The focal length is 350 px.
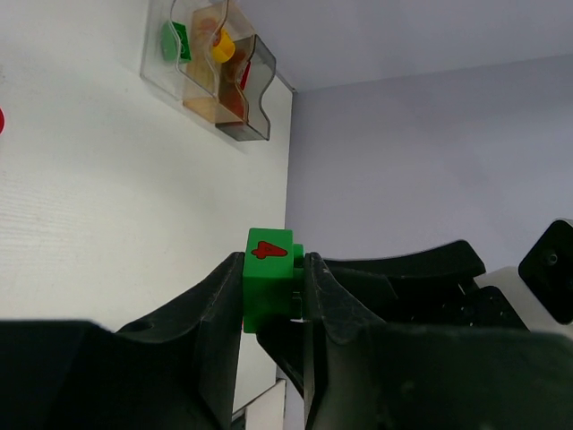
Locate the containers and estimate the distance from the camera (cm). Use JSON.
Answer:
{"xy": [216, 75], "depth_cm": 55.6}

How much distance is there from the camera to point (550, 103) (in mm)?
685

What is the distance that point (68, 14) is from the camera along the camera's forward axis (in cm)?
34.8

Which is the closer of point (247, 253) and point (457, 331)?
point (457, 331)

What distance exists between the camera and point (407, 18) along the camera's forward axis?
24.04 inches

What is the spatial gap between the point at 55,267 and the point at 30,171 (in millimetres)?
94

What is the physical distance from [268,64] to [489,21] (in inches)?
15.57

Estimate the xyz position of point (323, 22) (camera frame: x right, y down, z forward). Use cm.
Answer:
(7.5, -36.3, 63.7)

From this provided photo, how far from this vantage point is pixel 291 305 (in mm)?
132

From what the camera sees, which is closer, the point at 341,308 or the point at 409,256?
the point at 341,308

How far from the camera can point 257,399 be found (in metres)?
0.715

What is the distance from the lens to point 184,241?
51.2cm

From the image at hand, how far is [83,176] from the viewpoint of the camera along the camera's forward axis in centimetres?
36.5

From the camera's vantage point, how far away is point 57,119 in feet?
1.113

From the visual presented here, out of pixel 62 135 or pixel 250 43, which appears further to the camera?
pixel 250 43

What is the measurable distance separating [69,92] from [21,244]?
0.156 m

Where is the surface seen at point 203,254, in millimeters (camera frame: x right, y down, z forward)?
(-125, 54, 552)

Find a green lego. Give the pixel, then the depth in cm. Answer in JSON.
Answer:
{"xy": [266, 287], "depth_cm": 12.7}

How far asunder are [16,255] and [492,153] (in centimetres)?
80.3
